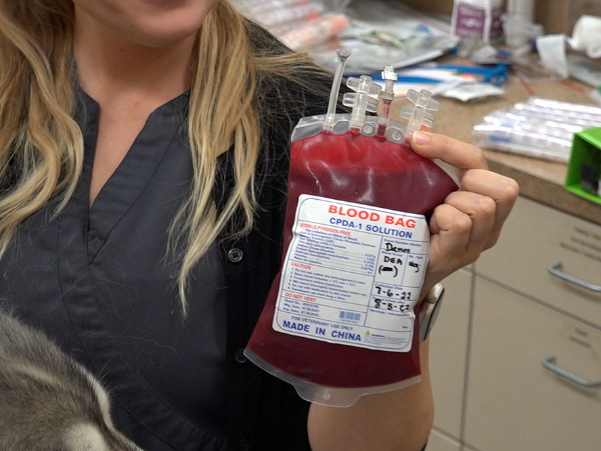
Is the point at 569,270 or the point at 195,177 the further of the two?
the point at 569,270

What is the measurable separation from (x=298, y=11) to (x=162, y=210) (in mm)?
1540

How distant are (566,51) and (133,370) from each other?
169 cm

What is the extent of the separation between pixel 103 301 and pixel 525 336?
3.82 ft

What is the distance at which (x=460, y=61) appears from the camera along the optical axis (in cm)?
249

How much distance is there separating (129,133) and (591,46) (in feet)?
4.83

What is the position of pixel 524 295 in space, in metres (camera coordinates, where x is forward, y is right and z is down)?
(2.03, 0.47, 0.15)

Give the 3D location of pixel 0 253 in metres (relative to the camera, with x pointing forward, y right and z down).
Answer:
(1.18, -0.36, 0.03)

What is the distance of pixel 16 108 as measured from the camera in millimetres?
1274

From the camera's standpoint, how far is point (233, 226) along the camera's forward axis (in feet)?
3.75

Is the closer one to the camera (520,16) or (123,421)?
(123,421)

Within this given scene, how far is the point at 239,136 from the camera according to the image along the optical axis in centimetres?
118

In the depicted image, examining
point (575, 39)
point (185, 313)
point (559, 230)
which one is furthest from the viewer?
point (575, 39)

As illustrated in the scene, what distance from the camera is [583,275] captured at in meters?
1.90

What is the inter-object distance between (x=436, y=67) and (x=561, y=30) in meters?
0.37

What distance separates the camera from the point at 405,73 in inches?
94.5

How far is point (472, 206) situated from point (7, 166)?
0.63 m

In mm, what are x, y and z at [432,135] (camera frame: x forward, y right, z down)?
(907, 123, -83)

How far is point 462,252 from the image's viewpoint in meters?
0.92

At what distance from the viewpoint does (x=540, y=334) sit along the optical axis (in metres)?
2.03

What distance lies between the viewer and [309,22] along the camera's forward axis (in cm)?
260

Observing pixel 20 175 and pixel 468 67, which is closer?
pixel 20 175

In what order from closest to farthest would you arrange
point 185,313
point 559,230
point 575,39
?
point 185,313 < point 559,230 < point 575,39
